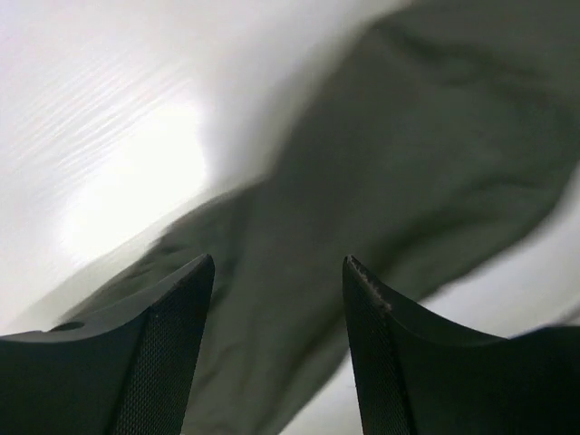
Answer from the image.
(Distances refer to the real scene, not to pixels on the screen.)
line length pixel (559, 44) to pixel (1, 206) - 0.474 m
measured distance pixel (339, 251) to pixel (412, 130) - 0.118 m
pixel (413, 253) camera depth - 0.320 m
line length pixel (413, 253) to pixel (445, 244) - 0.031 m
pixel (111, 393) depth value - 0.066 m
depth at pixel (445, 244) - 0.323 m
